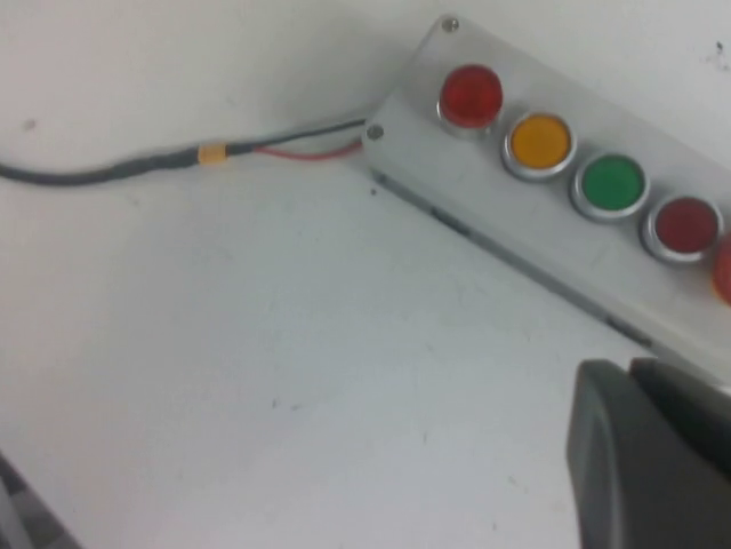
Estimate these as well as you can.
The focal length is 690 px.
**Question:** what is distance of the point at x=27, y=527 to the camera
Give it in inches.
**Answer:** 14.5

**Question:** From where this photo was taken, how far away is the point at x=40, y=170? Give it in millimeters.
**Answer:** 394

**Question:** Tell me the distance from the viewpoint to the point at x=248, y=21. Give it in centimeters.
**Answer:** 38.9

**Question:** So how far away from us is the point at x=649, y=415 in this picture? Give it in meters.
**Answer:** 0.080

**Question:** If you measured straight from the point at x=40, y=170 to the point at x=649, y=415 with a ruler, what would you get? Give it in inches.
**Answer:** 15.2

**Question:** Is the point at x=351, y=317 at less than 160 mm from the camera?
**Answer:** No.

